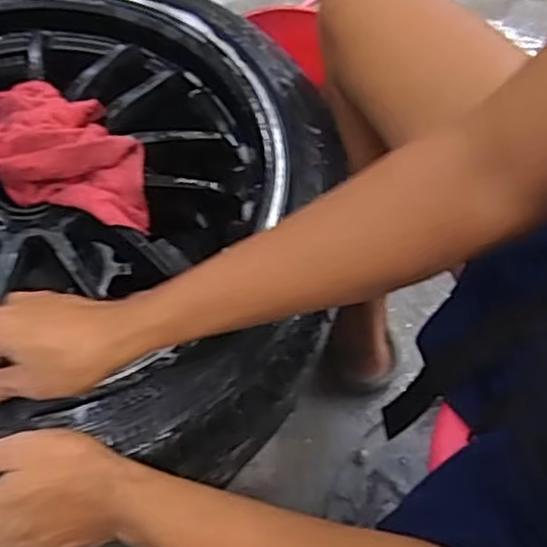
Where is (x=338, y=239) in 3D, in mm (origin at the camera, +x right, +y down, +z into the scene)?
(39, -21, 424)

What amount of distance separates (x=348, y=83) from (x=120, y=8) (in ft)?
0.863

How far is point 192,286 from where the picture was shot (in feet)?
1.464

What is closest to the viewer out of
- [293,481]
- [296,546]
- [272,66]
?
[296,546]

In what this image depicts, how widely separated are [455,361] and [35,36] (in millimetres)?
552

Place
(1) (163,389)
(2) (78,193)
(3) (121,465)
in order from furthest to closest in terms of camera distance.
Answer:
(2) (78,193), (1) (163,389), (3) (121,465)

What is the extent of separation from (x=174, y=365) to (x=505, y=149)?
11.25 inches

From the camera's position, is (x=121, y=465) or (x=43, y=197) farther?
(x=43, y=197)

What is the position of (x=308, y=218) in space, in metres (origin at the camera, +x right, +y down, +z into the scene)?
(0.022, -0.035, 0.441)

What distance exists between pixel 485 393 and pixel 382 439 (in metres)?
0.382

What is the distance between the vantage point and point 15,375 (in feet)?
1.524

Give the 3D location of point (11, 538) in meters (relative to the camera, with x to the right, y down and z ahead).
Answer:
(-0.168, 0.170, 0.454)

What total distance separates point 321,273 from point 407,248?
5.3 cm

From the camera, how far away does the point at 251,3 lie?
57.42 inches

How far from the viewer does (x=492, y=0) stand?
4.979ft

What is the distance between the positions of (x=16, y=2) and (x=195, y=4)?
192 mm

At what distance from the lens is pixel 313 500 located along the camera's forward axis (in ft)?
3.019

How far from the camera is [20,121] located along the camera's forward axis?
0.605 m

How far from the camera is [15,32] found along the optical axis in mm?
738

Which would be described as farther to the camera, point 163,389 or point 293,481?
point 293,481

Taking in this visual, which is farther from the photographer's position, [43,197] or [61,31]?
[61,31]

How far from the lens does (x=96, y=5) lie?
736 mm

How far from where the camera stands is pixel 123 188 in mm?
611
